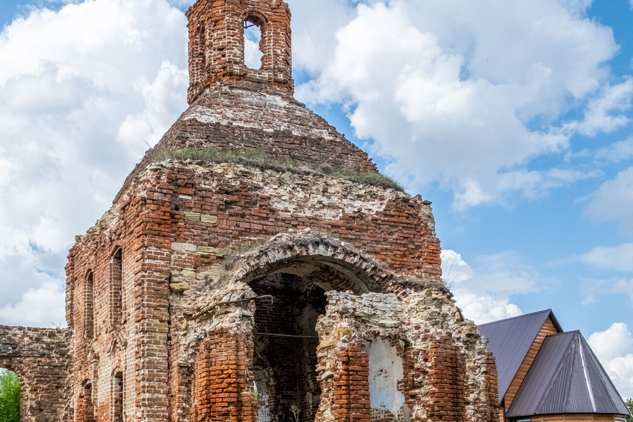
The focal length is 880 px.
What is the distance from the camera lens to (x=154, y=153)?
1656 cm

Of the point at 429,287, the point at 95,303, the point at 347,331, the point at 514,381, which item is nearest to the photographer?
the point at 347,331

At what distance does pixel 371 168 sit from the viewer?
1698cm

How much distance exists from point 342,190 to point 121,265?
404 centimetres

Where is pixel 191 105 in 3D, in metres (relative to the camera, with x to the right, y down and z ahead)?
(-2.47, -2.08, 17.23)

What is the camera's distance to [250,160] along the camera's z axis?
14.6 metres

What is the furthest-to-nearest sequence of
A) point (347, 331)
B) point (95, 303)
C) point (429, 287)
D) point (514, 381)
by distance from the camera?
point (514, 381) → point (95, 303) → point (429, 287) → point (347, 331)

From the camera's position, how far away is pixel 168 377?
1318 cm

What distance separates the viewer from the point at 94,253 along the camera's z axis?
16761 mm

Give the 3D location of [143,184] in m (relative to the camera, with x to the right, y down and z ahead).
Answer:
(-2.71, -0.42, 13.63)

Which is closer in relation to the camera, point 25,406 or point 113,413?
point 113,413

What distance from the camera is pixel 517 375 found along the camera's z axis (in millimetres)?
27030

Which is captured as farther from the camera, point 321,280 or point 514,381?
point 514,381

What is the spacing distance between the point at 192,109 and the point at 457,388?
729 cm

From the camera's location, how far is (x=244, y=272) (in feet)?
42.2

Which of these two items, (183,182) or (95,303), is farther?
(95,303)

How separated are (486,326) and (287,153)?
55.0ft

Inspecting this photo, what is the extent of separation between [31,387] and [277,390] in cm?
500

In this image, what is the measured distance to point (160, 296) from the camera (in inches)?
522

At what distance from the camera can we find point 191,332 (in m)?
13.0

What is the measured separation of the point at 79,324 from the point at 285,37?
7418mm

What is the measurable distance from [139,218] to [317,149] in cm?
434

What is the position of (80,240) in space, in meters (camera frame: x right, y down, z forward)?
(-4.95, 0.61, 18.24)
